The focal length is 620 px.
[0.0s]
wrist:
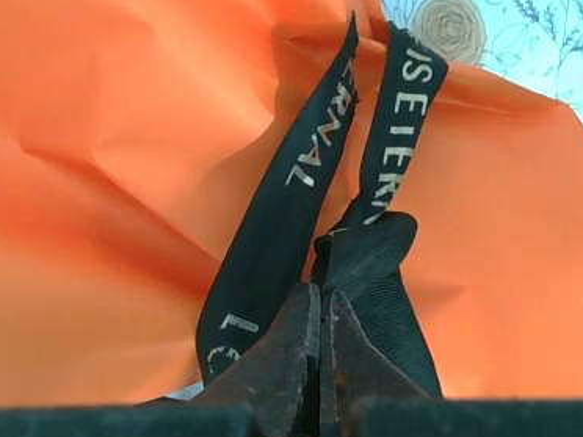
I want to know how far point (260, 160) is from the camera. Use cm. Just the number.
19.1
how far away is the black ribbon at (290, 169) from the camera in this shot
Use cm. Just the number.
17.9
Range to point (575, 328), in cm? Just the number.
20.2
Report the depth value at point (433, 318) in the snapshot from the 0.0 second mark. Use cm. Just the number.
20.2
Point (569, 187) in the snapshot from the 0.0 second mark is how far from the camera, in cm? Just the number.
21.0
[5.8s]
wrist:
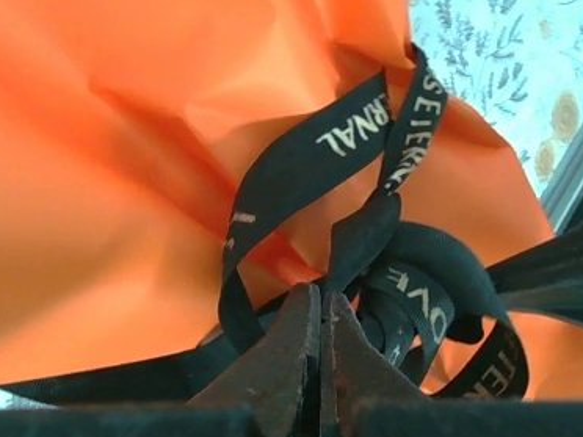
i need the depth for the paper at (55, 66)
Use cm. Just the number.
18.4
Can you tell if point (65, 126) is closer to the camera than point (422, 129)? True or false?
true
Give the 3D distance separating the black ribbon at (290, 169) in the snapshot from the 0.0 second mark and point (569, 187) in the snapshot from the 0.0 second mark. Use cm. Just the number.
10.2
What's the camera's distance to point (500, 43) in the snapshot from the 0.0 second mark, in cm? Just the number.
28.8
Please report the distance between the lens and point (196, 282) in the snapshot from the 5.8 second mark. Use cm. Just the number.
20.6
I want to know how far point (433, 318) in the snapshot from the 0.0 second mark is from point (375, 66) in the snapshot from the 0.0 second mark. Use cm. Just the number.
8.5
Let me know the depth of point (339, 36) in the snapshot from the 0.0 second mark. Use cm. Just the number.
19.4
